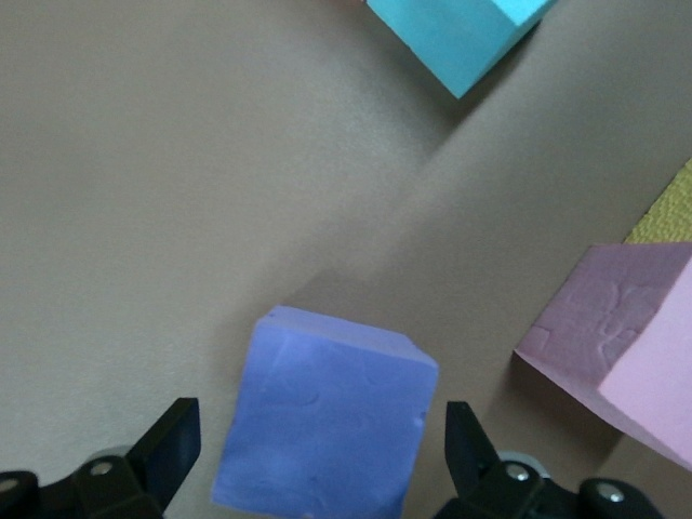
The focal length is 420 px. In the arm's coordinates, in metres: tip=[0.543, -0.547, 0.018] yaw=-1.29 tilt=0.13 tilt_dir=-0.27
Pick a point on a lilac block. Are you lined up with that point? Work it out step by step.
Lilac block: pixel (322, 440)
Spot straight below the gripper: (323, 422)
Offset right in the picture ≈ 0.000 m
Offset up in the picture ≈ 0.007 m, after correcting for the viewing angle (in raw pixels, the point is below the landing spot)
Picture right, in the arm's axes = (cos(yaw), sin(yaw)) = (cos(-1.29), sin(-1.29)) = (0.277, -0.961)
Picture up, in the arm's axes = (-sin(yaw), cos(yaw)) = (0.961, 0.277)
Move = offset right · picture right + offset up · picture up = 0.000 · (0.277, -0.961) + 0.007 · (0.961, 0.277) = (0.007, 0.002) m
Goal = tip + move = (0.543, -0.547) + (0.007, 0.002) = (0.550, -0.545) m
Distance to move = √(0.007² + 0.002²) = 0.007 m
Lined up (within 0.02 m)? 0.007 < 0.02, so yes
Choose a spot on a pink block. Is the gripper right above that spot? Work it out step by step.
Pink block: pixel (611, 340)
Spot straight below the gripper: (323, 422)
Offset right in the picture ≈ 0.100 m
Offset up in the picture ≈ 0.034 m
Picture right, in the arm's axes = (cos(yaw), sin(yaw)) = (cos(-1.29), sin(-1.29)) = (0.277, -0.961)
Picture up, in the arm's axes = (-sin(yaw), cos(yaw)) = (0.961, 0.277)
Move = offset right · picture right + offset up · picture up = 0.100 · (0.277, -0.961) + 0.034 · (0.961, 0.277) = (0.060, -0.087) m
Goal = tip + move = (0.543, -0.547) + (0.060, -0.087) = (0.603, -0.634) m
Distance to move = √(0.060² + (-0.087)²) = 0.106 m
Lined up (within 0.02 m)? 0.106 ≥ 0.02, so no
